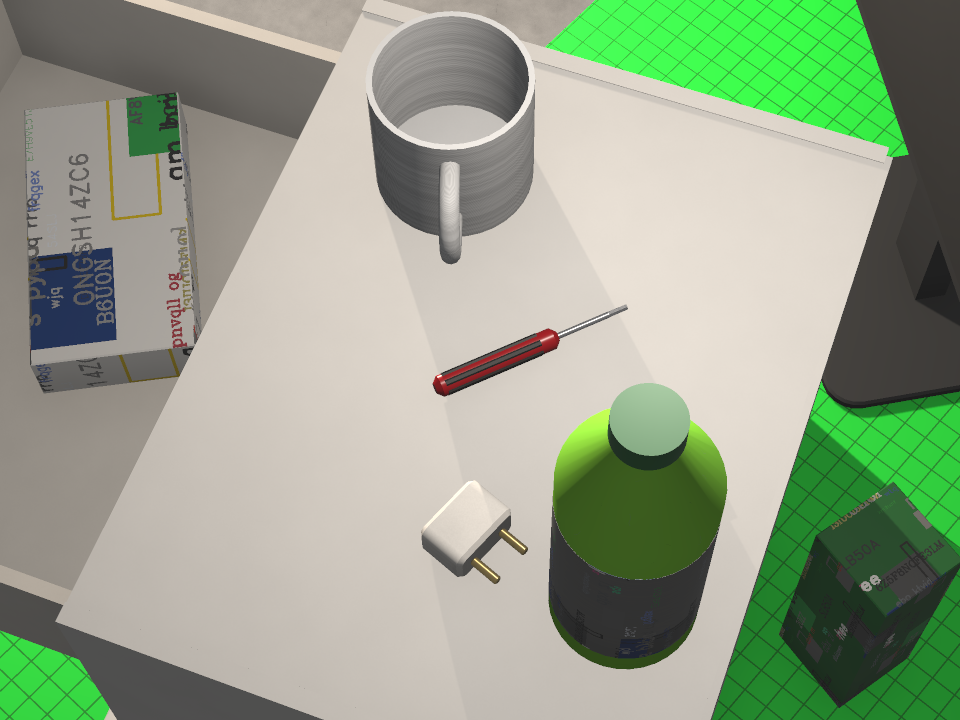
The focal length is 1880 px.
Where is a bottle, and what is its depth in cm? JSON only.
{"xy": [633, 528], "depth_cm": 72.1}
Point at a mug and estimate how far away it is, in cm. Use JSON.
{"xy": [452, 103], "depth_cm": 98.2}
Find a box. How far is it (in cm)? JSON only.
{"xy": [867, 593], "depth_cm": 120.3}
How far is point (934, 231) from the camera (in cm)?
143.6
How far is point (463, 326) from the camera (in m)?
0.93
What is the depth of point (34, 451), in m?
1.04
